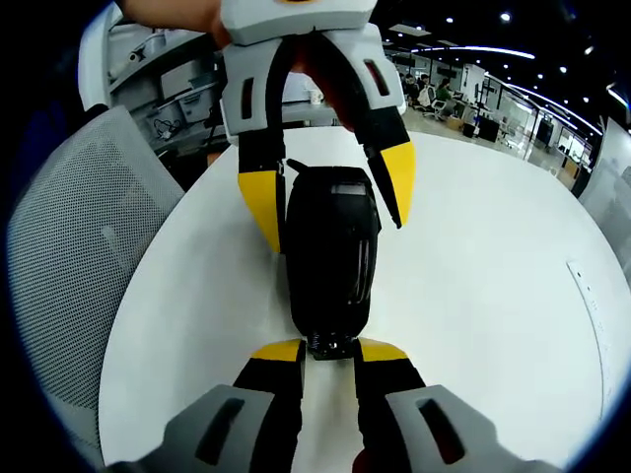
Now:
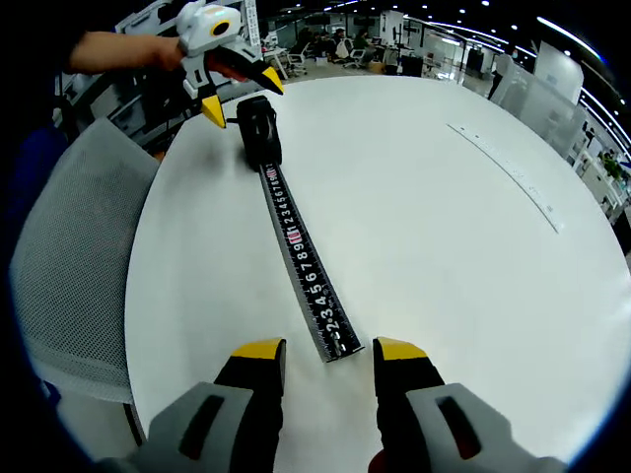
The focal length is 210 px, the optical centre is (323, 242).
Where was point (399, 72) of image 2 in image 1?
[475, 133]
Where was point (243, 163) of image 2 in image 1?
[289, 287]
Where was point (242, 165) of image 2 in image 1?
[286, 291]
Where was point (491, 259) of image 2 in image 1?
out of view
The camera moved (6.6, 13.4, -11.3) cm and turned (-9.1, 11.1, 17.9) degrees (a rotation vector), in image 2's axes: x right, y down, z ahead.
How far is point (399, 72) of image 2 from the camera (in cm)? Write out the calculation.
In image 1: (475, 133)
Lens distortion: too large to triangulate
Depth: about 325.2 cm
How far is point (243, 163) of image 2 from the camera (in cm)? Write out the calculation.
In image 1: (289, 287)
Lens distortion: too large to triangulate
Depth: about 26.7 cm
